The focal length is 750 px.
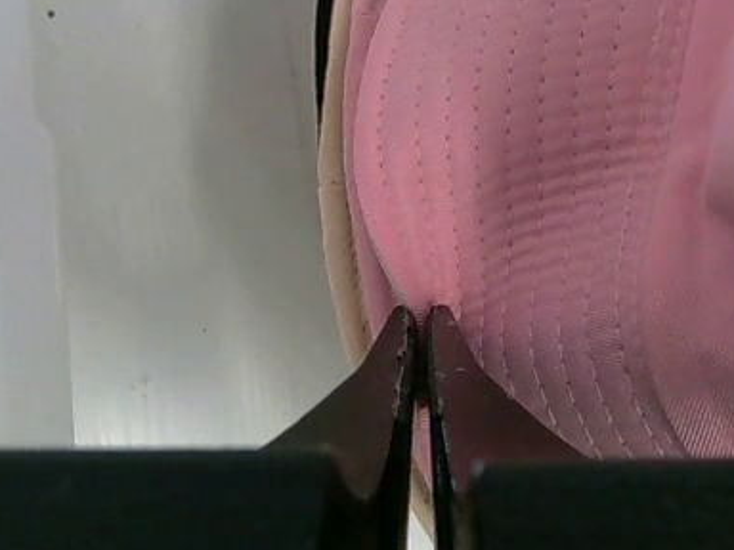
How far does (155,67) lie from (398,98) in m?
0.130

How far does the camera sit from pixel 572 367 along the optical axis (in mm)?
148

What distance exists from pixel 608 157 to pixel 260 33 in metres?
0.158

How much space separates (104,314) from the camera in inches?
9.77

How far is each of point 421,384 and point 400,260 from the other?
0.049m

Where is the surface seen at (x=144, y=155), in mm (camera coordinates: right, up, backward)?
(-74, 40, -252)

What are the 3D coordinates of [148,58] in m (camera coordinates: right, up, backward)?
(-0.073, 0.073, -0.252)

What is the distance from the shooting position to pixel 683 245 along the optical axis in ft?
0.469

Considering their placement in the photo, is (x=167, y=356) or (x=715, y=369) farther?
(x=167, y=356)

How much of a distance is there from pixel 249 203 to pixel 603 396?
0.514 feet

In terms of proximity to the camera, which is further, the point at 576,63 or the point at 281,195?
the point at 281,195

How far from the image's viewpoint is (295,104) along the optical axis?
27.1cm

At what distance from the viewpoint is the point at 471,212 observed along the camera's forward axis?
6.05 inches

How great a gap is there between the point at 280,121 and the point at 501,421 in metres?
0.200

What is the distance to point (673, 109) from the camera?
0.148 meters

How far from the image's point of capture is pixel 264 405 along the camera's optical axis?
269 millimetres

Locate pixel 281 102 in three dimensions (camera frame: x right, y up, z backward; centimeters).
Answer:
(-3.1, 6.3, -27.0)

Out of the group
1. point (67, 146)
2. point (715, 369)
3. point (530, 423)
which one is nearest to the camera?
point (530, 423)

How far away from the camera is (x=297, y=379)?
0.273 metres

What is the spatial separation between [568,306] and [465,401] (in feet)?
0.197

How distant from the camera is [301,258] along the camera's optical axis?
0.273 meters

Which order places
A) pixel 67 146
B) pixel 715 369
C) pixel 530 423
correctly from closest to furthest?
1. pixel 530 423
2. pixel 715 369
3. pixel 67 146
